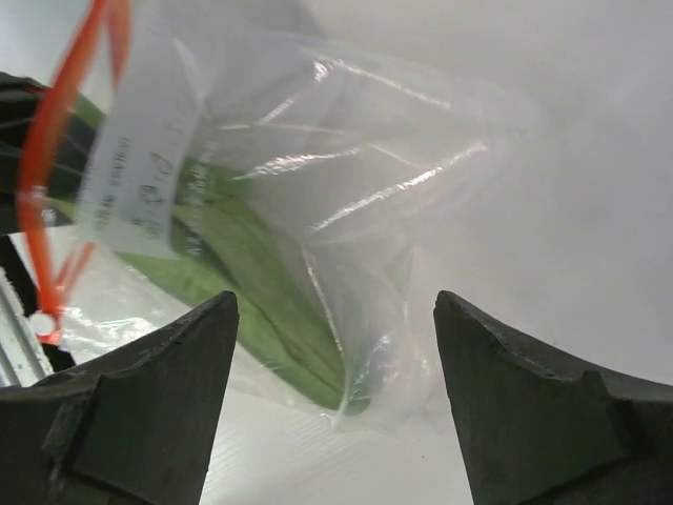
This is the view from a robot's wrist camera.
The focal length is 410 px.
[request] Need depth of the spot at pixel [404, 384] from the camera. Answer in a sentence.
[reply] The spot at pixel [404, 384] appears at a camera distance of 26.2 cm.
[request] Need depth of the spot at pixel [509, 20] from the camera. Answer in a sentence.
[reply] The spot at pixel [509, 20] appears at a camera distance of 23.4 cm.
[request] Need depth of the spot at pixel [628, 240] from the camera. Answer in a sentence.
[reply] The spot at pixel [628, 240] appears at a camera distance of 22.5 cm.
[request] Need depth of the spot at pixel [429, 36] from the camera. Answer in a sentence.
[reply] The spot at pixel [429, 36] appears at a camera distance of 24.5 cm.
